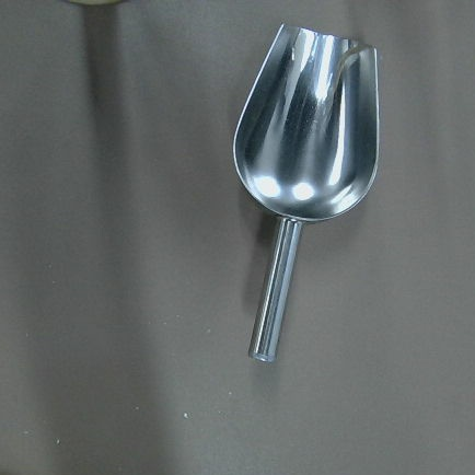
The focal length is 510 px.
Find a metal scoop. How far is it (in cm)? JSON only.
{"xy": [306, 137], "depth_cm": 35.0}
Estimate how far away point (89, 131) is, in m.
0.371
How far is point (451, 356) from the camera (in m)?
0.380
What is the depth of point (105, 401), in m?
0.377
